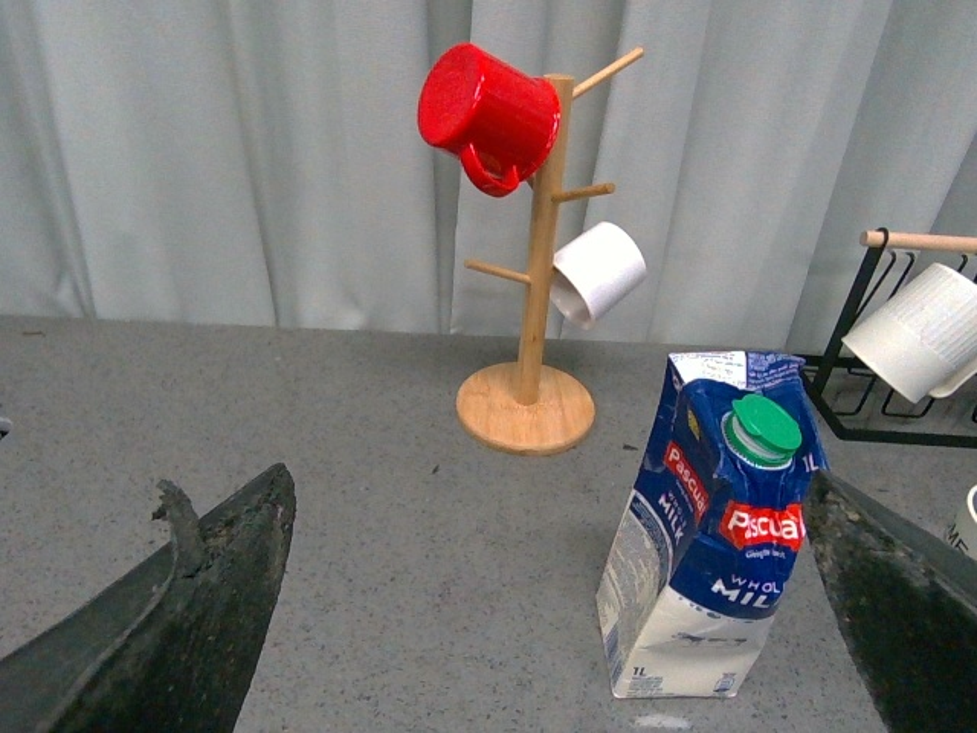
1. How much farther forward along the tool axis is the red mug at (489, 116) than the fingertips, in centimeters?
32.7 centimeters ahead.
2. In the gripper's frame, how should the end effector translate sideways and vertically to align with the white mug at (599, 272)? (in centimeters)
The in-plane displacement from the gripper axis to the white mug at (599, 272) amounts to 8.3 centimeters right and 10.6 centimeters down.
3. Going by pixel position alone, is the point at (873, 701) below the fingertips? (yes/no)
Yes.
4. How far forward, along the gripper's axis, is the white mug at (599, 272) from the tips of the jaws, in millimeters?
Around 394 millimeters forward.
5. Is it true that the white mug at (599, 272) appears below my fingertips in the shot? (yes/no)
No.
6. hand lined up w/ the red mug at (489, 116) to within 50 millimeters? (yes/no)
Yes
